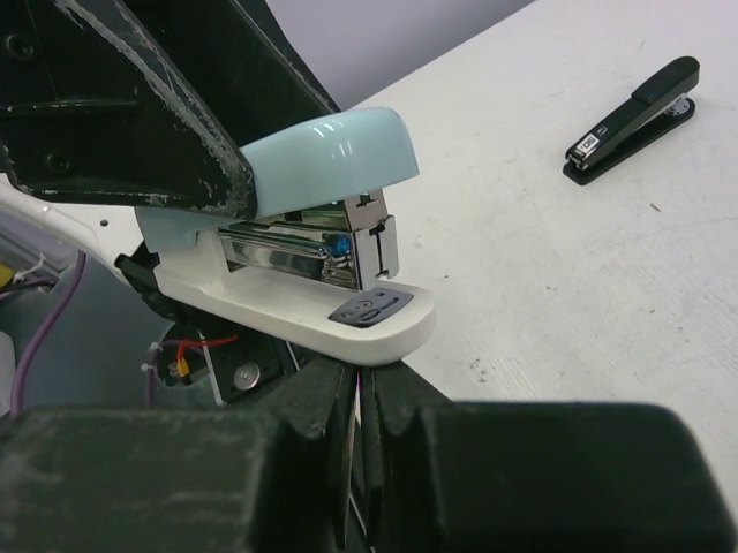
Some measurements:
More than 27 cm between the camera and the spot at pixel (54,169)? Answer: no
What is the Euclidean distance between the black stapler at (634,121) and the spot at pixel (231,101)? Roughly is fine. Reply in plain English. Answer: 44 cm
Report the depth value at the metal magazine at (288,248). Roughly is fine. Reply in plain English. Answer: It's about 13 cm away.
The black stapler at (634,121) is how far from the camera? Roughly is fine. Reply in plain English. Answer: It's roughly 44 cm from the lens.
